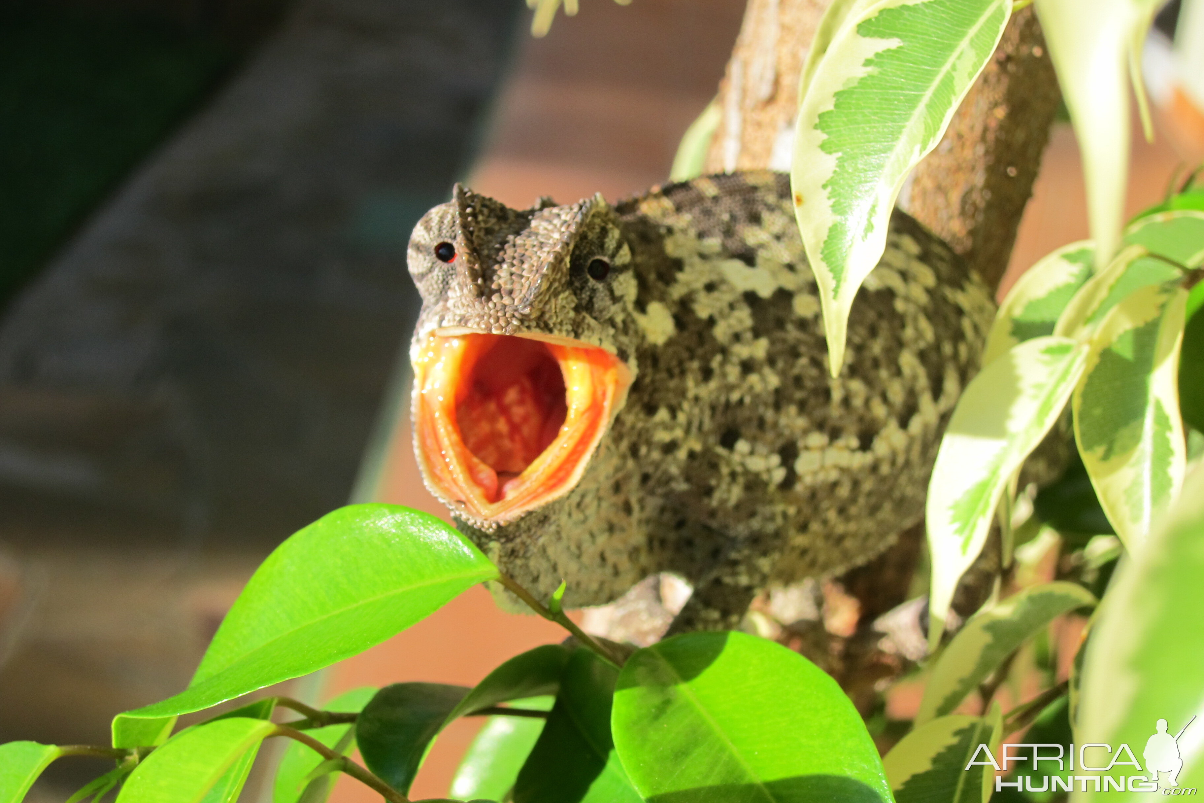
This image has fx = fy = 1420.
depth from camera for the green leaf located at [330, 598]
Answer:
Around 203 millimetres.
